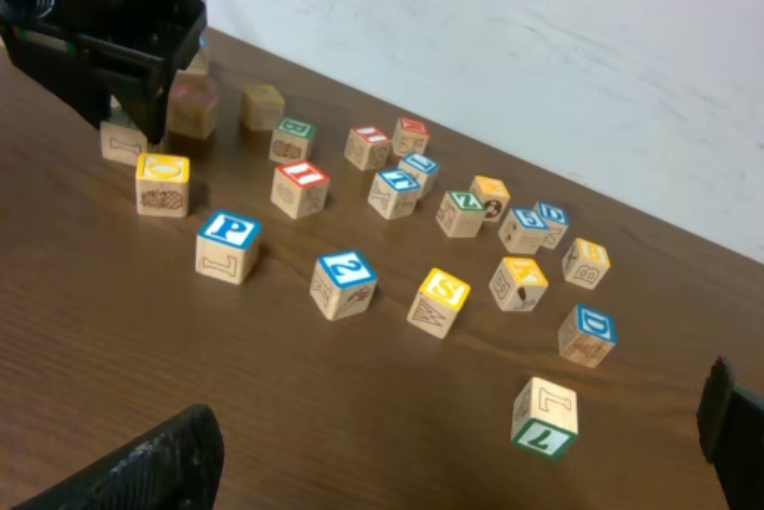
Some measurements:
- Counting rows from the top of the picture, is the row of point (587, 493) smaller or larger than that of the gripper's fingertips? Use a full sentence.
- The row number is larger for point (587, 493).
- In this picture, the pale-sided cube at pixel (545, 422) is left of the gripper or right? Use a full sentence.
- To center on the pale-sided cube at pixel (545, 422), the arm must translate right.
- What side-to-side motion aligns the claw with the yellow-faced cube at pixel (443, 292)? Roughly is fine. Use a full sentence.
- Relative to the jaws, the side-to-side position of the yellow-faced cube at pixel (443, 292) is 6 millimeters to the left.
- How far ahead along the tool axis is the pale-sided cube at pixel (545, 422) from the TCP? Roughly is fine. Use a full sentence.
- Along where the gripper points, the separation between its tips and the pale-sided cube at pixel (545, 422) is 136 millimeters.
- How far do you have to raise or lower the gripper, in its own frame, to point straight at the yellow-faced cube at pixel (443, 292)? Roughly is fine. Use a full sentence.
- The up/down move of the end effector in its own frame that lines it up with the yellow-faced cube at pixel (443, 292) is 79 millimeters down.
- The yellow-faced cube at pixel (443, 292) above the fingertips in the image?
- Yes.
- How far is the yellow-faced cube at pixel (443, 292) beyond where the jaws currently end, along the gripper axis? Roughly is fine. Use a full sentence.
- Moving straight along its axis, the tool tip reaches the level of the yellow-faced cube at pixel (443, 292) after 210 millimeters.
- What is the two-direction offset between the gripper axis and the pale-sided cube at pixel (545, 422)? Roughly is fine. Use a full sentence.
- The in-plane displacement from the gripper axis to the pale-sided cube at pixel (545, 422) amounts to 53 millimeters to the right and 122 millimeters down.
